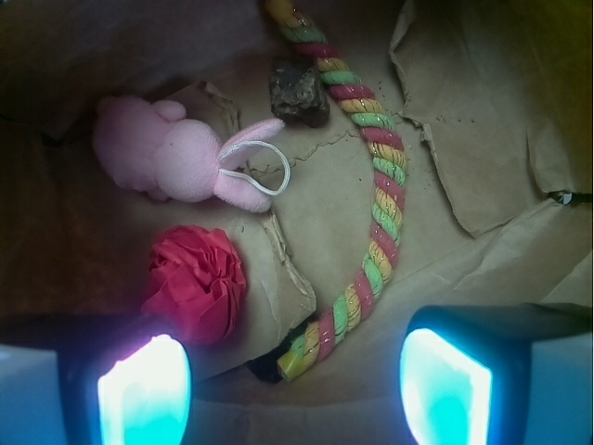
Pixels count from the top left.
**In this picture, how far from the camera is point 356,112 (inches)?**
Roughly 6.9 in.

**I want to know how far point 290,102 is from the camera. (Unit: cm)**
I'd say 15.9 cm.

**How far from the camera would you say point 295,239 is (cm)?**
Its depth is about 18.4 cm.

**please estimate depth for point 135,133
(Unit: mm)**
Around 140 mm.

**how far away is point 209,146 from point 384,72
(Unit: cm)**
Just about 12.6 cm.

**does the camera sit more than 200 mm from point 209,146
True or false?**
False.

